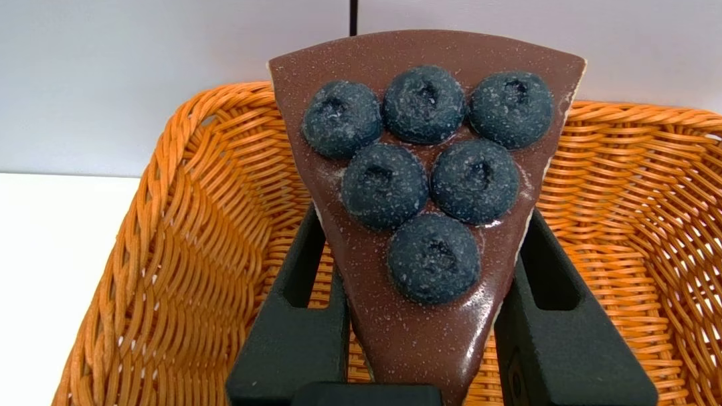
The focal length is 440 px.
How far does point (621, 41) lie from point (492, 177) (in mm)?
175

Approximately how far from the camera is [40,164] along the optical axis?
29.0cm

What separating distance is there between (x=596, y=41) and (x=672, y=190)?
10.0cm

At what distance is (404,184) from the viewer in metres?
0.072

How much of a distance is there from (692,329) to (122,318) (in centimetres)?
26.3

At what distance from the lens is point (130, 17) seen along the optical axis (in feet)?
0.645

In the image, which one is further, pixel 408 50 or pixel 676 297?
pixel 676 297

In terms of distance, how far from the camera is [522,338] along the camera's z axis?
2.87 inches

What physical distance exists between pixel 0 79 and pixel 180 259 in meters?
0.149

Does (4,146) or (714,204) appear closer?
(714,204)

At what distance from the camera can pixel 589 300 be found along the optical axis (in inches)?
2.93

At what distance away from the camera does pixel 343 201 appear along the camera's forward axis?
0.250 feet

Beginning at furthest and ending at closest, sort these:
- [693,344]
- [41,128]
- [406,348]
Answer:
[41,128], [693,344], [406,348]

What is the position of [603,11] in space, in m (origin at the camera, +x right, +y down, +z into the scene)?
(0.107, -0.085, 0.184)

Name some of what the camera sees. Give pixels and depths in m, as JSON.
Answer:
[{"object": "cake wedge", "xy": [427, 203], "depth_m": 0.076}]

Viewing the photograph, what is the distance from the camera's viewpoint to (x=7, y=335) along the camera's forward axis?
0.779 ft

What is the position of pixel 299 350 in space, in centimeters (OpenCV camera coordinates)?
(-1.0, 2.4, 7.1)

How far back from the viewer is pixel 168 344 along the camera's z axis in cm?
17.4
